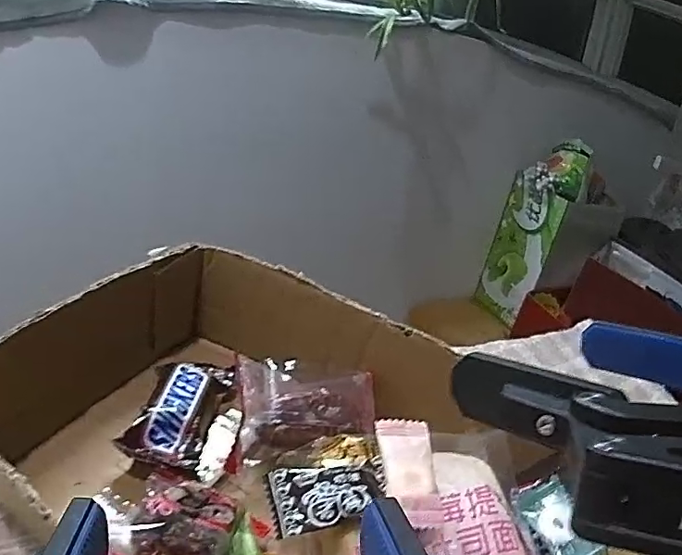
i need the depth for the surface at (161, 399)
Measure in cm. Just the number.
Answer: 24.0
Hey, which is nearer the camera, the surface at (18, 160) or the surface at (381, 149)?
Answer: surface at (18, 160)
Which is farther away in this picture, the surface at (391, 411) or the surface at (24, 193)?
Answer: surface at (24, 193)
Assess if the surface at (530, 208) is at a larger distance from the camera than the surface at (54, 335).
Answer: yes
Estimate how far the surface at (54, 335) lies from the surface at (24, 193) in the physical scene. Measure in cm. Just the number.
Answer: 39.7
